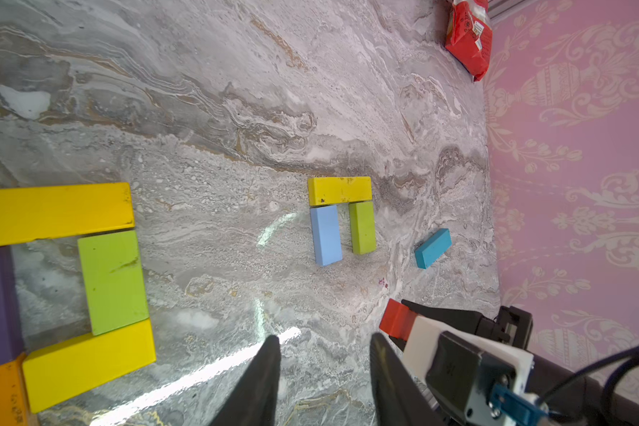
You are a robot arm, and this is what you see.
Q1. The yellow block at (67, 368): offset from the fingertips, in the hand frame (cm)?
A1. 15.8 cm left / 6.1 cm down / 2.9 cm forward

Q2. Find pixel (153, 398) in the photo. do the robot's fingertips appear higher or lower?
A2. higher

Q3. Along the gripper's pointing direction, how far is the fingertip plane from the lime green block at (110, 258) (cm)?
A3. 6.8 cm

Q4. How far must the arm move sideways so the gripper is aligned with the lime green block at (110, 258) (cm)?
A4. 14.3 cm left

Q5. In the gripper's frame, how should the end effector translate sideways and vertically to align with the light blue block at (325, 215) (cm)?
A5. 0.1 cm left / 4.1 cm down

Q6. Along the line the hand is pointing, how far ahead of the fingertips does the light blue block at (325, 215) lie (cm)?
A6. 17.6 cm

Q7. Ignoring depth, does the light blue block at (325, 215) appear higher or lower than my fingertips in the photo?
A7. higher

